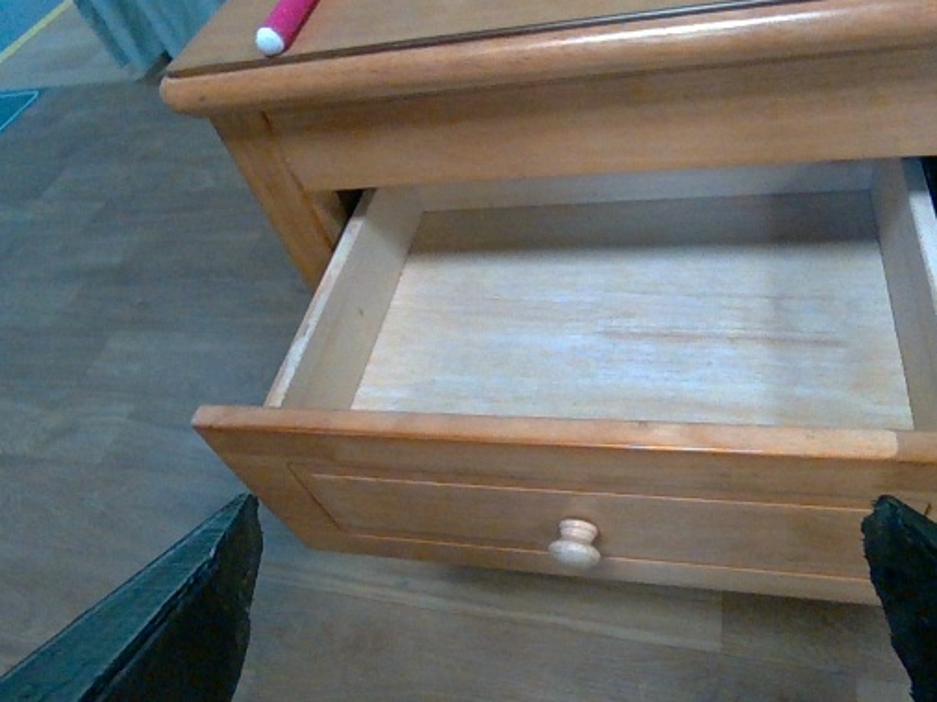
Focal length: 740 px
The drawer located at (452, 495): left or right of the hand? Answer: Easy: left.
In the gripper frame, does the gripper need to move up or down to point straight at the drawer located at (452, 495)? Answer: It's down.
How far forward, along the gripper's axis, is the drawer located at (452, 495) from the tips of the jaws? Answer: I'd say 7.7 inches.
